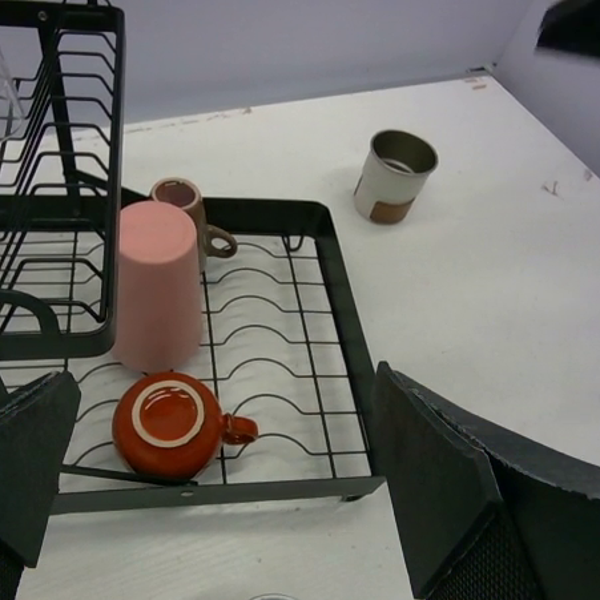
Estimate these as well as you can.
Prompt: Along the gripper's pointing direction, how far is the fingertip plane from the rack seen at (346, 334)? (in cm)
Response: Around 22.8cm.

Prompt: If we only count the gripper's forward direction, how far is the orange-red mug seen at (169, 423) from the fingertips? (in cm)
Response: Around 10.8cm.

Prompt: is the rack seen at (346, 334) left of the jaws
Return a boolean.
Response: False

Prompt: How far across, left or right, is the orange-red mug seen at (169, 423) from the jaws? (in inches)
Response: Left: 1.8in.

